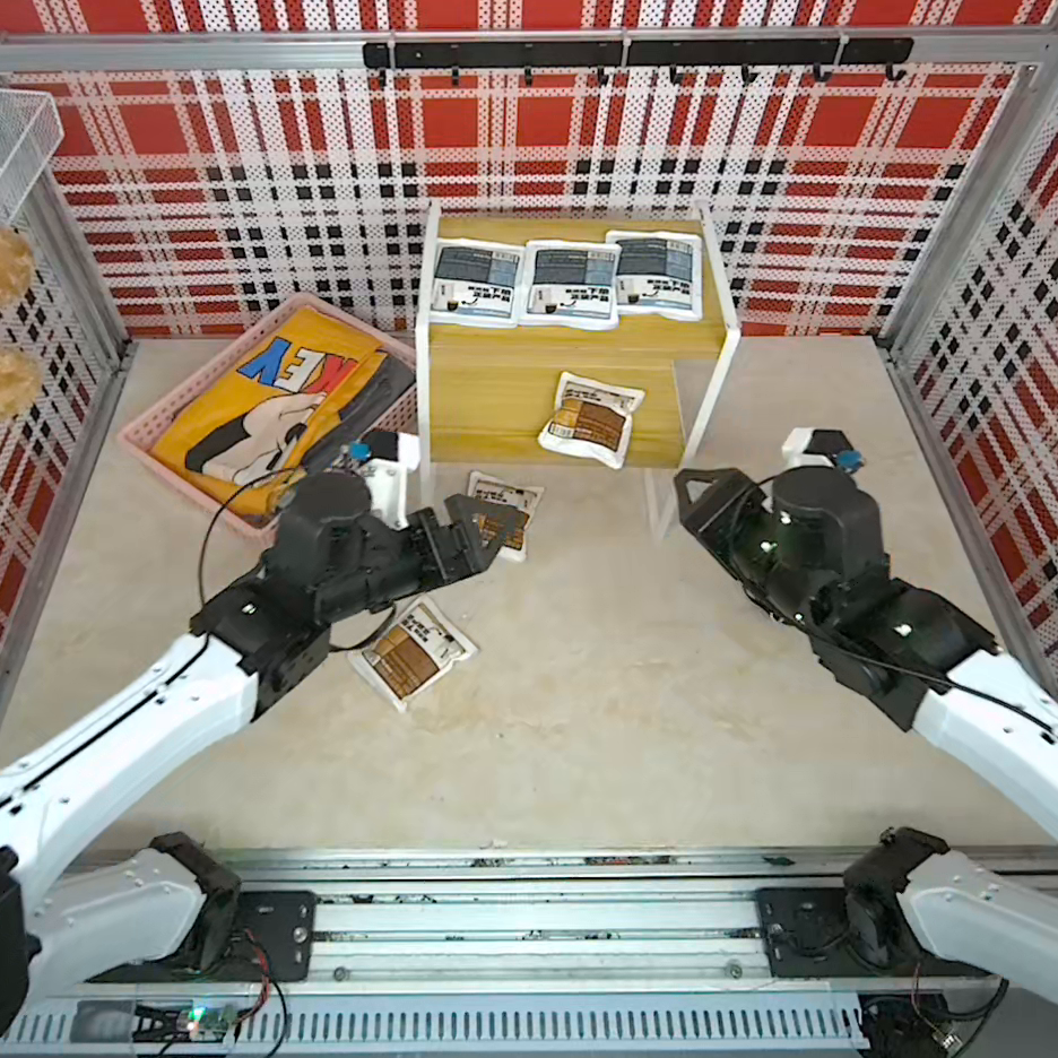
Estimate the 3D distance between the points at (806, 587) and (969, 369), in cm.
70.3
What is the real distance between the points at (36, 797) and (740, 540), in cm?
51.6
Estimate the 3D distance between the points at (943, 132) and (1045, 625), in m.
0.610
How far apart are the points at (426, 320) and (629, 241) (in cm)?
23.8
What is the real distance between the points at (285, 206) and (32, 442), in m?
0.450
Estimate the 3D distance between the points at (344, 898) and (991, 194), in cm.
109.9
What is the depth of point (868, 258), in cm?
118.2
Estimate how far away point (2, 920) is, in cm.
39.4
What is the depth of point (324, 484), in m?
0.620
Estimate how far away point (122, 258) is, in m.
1.176
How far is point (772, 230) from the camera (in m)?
1.158
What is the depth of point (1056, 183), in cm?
95.2
